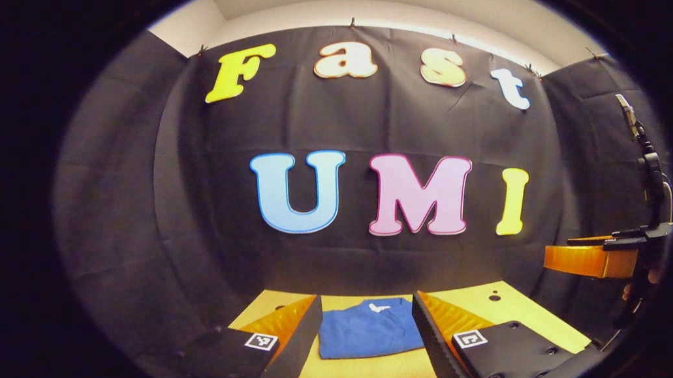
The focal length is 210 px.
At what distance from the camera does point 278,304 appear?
26 inches
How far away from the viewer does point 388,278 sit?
27 inches
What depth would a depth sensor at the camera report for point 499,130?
23 inches
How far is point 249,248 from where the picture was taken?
30 inches
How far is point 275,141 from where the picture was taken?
28 inches
